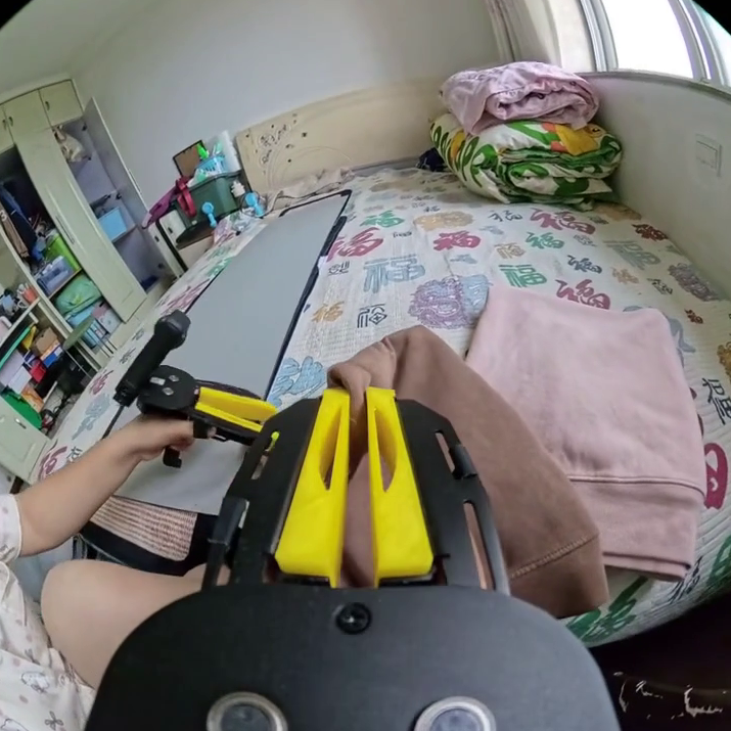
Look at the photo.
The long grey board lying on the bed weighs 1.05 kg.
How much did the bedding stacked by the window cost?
I can't tell from the photo.

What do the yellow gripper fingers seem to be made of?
They seem to be made of plastic.

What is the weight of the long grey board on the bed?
The long grey board weighs 1.05 kg.

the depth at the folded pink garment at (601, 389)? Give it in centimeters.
29.7 centimeters

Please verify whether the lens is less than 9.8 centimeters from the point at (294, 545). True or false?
true

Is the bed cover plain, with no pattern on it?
No, it is patterned.

